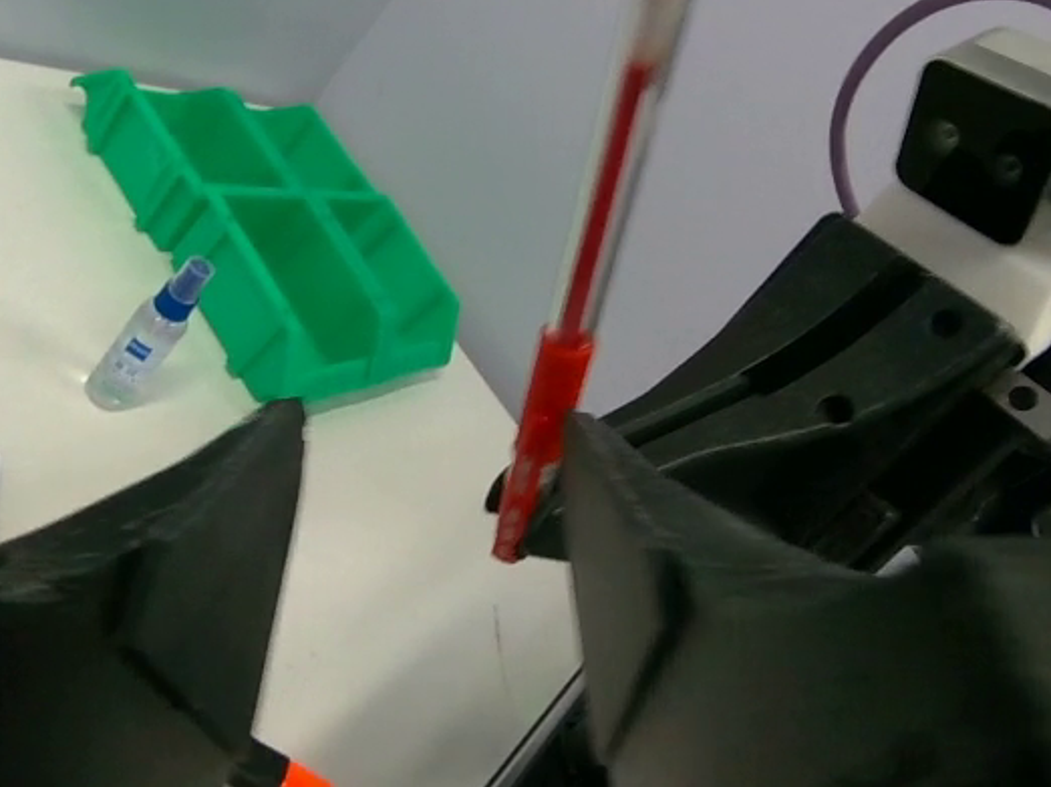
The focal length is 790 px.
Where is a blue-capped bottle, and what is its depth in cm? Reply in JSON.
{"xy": [158, 327], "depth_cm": 47.7}
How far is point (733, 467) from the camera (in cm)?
17.9
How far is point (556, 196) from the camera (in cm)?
85.5
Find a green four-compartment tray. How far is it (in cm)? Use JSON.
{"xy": [327, 302], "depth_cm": 69.5}
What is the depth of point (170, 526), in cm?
8.7
